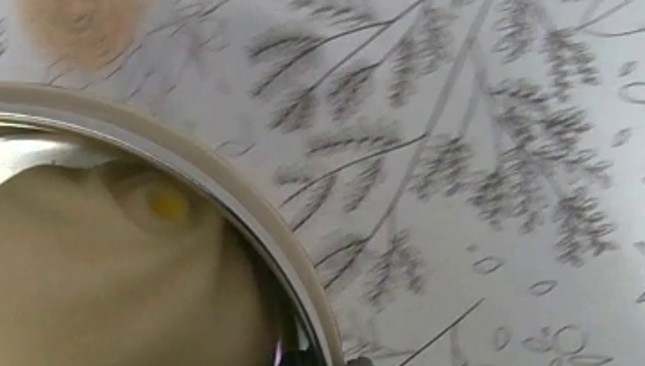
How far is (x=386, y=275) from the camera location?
212 millimetres

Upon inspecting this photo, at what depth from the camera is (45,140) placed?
139mm

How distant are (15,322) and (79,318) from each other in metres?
0.010

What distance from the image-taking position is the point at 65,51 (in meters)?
0.232

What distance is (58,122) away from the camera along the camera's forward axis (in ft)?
0.387

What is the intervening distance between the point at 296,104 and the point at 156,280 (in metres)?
0.101

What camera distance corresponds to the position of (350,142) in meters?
0.210

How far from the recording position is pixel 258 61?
8.45 inches

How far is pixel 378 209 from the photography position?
0.210 m

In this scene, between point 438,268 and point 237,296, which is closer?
point 237,296

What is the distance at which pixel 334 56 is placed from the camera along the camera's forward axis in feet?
0.683

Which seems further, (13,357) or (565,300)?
(565,300)

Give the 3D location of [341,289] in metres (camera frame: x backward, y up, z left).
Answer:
(-0.217, -0.030, -0.005)

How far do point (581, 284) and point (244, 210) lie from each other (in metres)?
0.113

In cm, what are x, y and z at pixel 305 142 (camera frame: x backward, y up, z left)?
(-21.4, 1.0, 0.5)

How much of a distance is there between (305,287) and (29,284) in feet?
0.141

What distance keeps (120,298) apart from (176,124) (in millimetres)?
110

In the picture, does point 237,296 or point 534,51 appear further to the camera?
point 534,51

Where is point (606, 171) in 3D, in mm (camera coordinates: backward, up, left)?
(-191, 3, -70)

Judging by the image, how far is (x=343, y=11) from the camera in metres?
0.206

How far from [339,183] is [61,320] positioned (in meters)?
0.106
